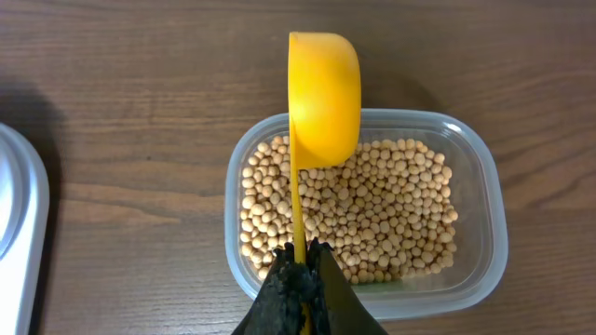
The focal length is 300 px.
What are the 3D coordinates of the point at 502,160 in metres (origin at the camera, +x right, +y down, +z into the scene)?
(0.176, -0.005, 0.254)

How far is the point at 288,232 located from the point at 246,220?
0.086ft

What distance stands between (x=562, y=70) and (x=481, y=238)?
0.211m

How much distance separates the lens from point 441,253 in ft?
0.653

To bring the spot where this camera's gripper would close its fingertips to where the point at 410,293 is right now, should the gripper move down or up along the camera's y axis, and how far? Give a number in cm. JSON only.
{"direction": "down", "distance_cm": 3.7}

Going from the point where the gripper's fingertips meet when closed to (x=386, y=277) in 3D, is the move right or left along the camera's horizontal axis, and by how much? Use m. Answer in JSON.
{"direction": "right", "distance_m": 0.059}

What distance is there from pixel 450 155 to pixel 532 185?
0.112 meters

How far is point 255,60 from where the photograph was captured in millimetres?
273

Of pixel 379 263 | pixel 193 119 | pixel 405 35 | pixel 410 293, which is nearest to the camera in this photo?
pixel 410 293

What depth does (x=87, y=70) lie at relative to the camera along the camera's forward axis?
269 mm

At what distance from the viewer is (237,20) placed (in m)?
0.282

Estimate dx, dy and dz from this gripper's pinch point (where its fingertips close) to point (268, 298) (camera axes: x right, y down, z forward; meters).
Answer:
(-0.006, -0.004, -0.026)

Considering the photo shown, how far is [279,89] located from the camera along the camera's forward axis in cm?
26.6

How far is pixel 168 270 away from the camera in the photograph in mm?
232

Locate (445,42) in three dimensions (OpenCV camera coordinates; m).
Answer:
(0.140, -0.115, 0.279)

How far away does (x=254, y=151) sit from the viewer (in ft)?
0.602

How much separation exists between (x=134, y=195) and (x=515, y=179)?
315 mm

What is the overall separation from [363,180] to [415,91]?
0.358 ft

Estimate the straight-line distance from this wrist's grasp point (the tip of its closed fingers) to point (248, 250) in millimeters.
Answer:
80

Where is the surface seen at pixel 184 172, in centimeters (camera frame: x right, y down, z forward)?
(-9.1, 0.6, 24.9)

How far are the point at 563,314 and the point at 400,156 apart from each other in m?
0.180

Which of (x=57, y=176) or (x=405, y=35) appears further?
(x=405, y=35)

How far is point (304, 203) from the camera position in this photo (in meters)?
0.192

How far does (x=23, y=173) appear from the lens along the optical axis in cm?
22.0

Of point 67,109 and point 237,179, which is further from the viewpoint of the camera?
point 67,109

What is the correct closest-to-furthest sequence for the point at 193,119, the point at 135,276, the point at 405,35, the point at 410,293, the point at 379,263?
the point at 410,293 → the point at 379,263 → the point at 135,276 → the point at 193,119 → the point at 405,35

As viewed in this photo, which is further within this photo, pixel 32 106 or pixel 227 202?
pixel 32 106
